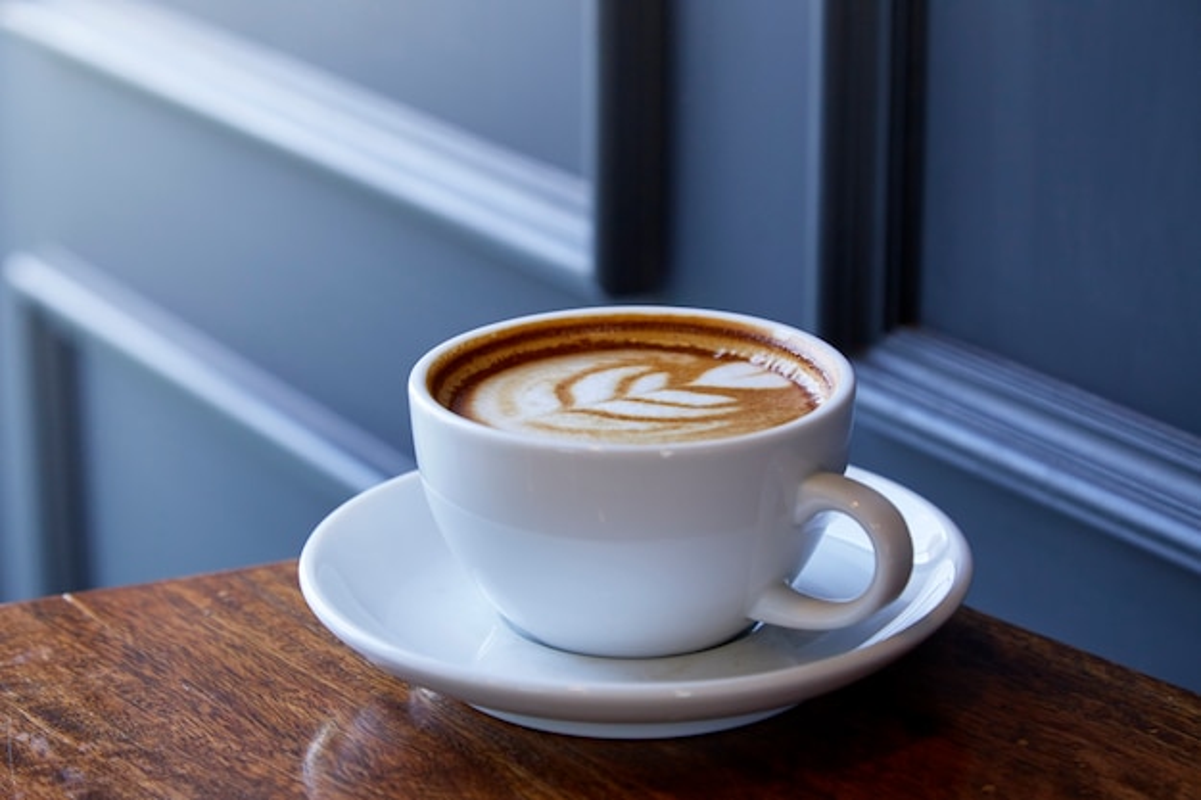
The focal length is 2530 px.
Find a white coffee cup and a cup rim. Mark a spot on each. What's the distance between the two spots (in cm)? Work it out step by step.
White coffee cup: pixel (647, 492), depth ≈ 53.7 cm
Cup rim: pixel (513, 438), depth ≈ 54.3 cm
Gap in the image plane ≈ 3.1 cm
Depth gap = 54.3 − 53.7 = 0.6 cm
Straight-line distance = √(gap in the image plane² + depth gap²) = √(3.1² + 0.6²) = 3.2 cm
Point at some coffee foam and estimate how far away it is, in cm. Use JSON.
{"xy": [630, 380], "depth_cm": 59.8}
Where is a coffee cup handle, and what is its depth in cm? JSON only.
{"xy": [881, 543], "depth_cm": 54.1}
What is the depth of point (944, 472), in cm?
74.0
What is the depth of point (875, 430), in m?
0.760
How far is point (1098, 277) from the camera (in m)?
0.684
